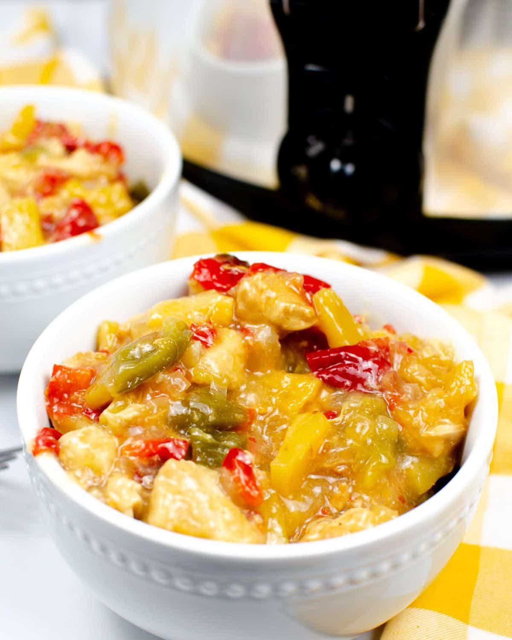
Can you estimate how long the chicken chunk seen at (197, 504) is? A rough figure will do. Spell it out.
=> Three centimetres.
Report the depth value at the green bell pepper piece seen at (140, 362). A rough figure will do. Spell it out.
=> Thirty-five centimetres.
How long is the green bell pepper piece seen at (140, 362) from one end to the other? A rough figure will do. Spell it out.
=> Four centimetres.
